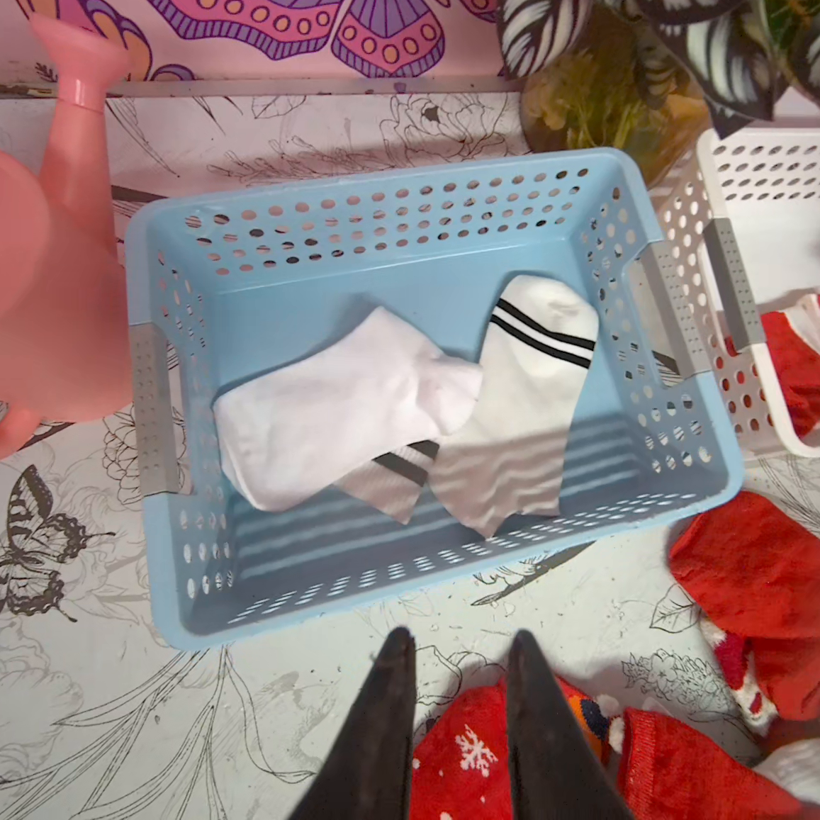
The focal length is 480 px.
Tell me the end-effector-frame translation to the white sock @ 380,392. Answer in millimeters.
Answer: 54 mm to the left, then 58 mm down, then 216 mm forward
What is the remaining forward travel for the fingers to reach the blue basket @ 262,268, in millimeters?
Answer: 258 mm
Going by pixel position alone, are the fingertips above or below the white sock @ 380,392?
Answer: below
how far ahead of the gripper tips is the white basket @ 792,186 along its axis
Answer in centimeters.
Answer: 34.5 cm
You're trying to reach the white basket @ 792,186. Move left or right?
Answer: right
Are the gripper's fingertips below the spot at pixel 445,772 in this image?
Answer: no
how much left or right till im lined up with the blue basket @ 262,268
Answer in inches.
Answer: 5.3 in to the left
